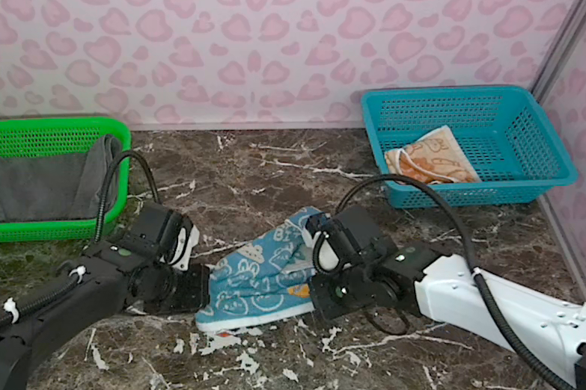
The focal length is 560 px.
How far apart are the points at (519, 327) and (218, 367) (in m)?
0.501
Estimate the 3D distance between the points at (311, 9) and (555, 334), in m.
0.736
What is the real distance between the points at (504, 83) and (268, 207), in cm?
58.1
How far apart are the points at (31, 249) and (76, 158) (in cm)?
20.3
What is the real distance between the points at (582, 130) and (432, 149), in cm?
27.2
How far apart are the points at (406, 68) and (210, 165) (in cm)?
45.2
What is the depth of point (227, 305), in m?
0.894
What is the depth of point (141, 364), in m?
0.898
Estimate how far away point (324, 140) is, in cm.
120.8
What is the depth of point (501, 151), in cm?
118.1
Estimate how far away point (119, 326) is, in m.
0.937
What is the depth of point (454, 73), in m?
1.167
